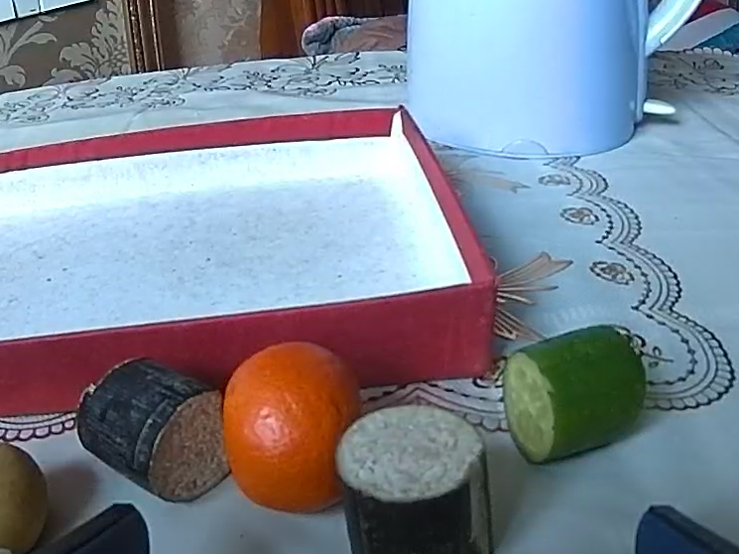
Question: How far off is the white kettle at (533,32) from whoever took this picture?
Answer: ~39.8 cm

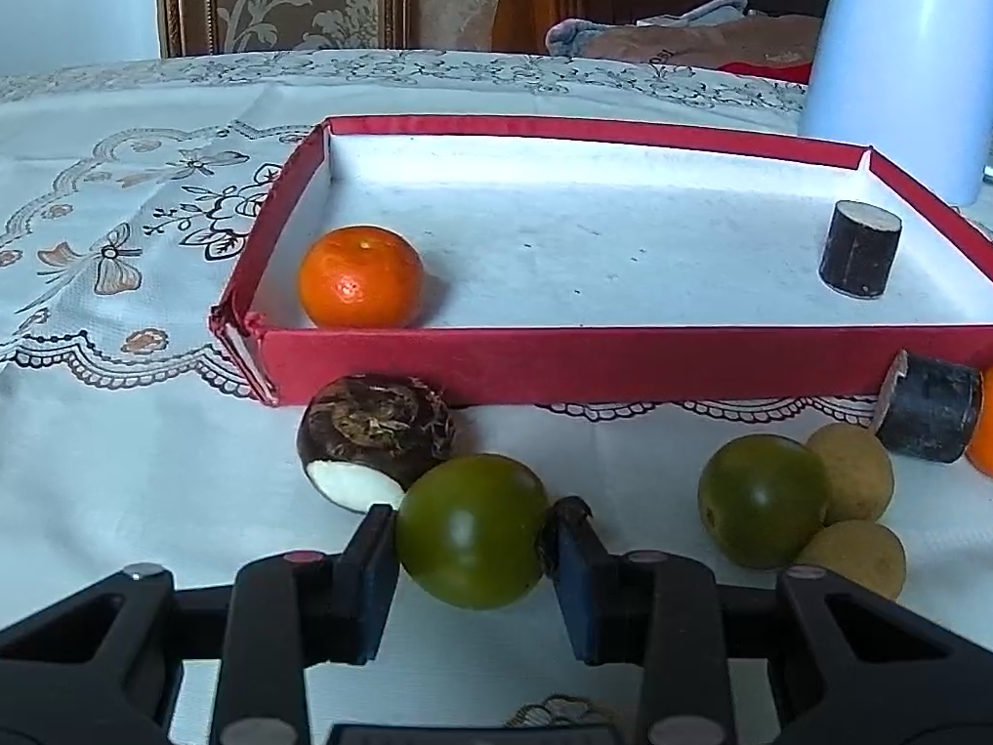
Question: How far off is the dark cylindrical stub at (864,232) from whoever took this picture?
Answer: ~28.1 cm

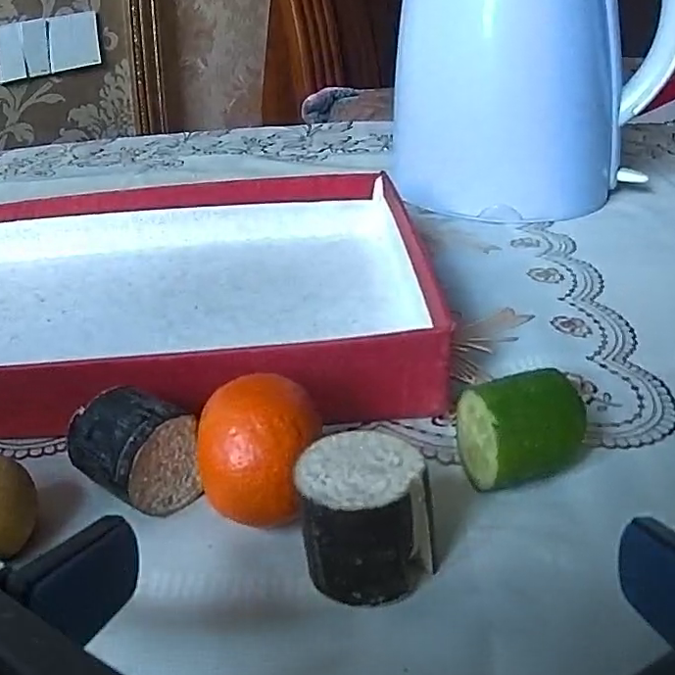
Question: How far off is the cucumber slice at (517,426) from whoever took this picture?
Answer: ~20.9 cm

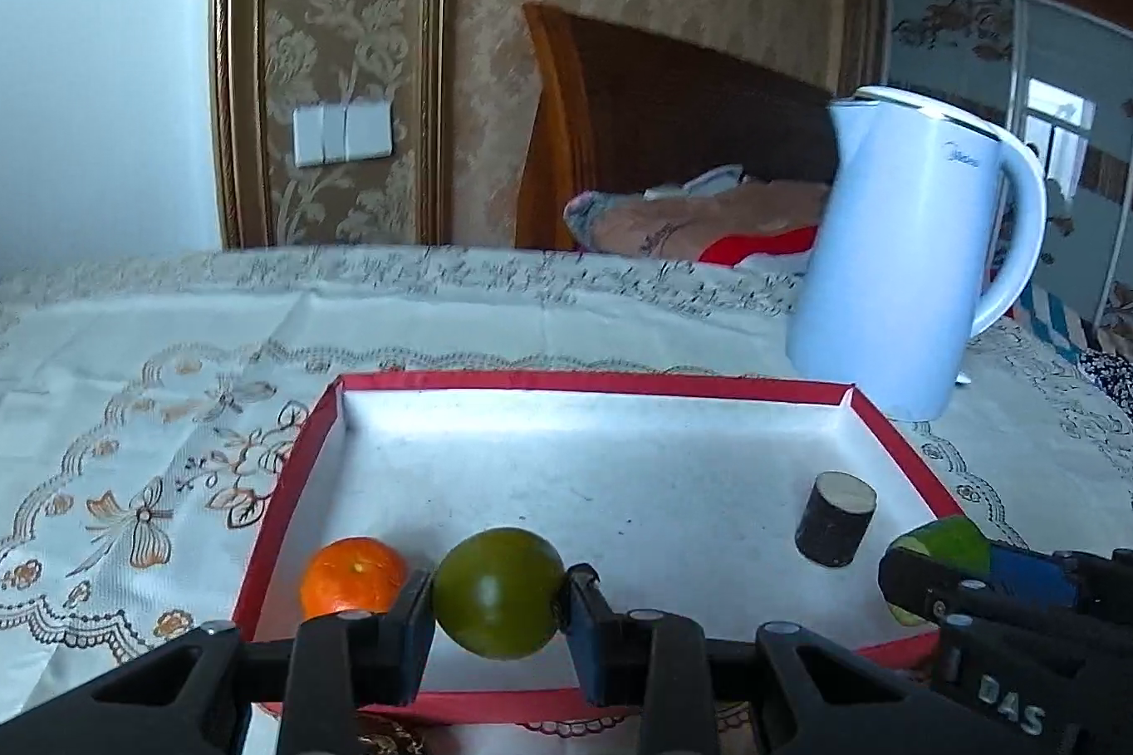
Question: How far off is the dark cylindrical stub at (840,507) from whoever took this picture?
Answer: ~25.1 cm

